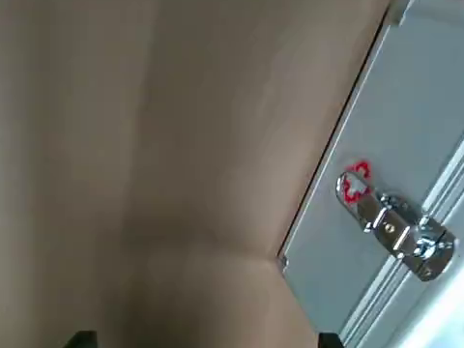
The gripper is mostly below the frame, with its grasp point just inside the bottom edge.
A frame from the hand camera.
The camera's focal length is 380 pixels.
**how far is the metal latch at pixel (397, 224) away from the gripper tips
Give it in inches. Just the number.**
5.4

